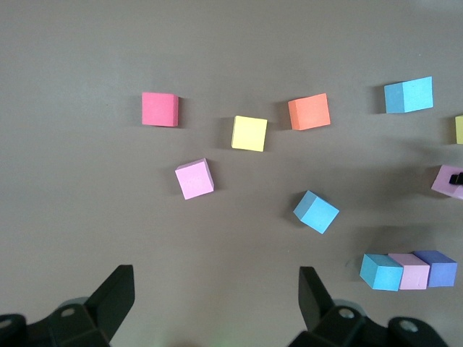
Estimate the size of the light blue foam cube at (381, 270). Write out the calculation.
True size: about 8.1 cm
Edge pixels: (379, 289), (383, 255)
Apparent size = sqrt((383 - 379)^2 + (289 - 255)^2) = 34 px
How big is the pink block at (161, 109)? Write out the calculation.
True size: about 6.5 cm
Edge pixels: (142, 109), (177, 109)
Apparent size = 177 - 142 = 35 px
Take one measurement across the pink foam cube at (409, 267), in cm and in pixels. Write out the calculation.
True size: about 8.1 cm
Edge pixels: (409, 254), (409, 289)
Apparent size = 289 - 254 = 35 px
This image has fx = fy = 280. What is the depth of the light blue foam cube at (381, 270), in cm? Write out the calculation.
Distance from the camera = focal length * true size / apparent size = 280 * 8.1 / 34 = 66.7 cm
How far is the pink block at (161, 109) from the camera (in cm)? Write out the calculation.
Distance from the camera = focal length * true size / apparent size = 280 * 6.5 / 35 = 52.0 cm
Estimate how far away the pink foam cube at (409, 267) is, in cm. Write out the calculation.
Distance from the camera = focal length * true size / apparent size = 280 * 8.1 / 35 = 64.8 cm
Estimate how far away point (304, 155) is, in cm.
62.1
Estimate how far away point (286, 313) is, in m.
0.695
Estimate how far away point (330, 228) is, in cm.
65.8
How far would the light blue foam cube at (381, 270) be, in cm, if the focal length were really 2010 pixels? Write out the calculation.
Distance from the camera = focal length * true size / apparent size = 2010 * 8.1 / 34 = 478.9 cm
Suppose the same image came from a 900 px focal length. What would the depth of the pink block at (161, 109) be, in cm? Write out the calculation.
Distance from the camera = focal length * true size / apparent size = 900 * 6.5 / 35 = 167.1 cm
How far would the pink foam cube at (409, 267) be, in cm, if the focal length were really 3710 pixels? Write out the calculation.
Distance from the camera = focal length * true size / apparent size = 3710 * 8.1 / 35 = 858.6 cm
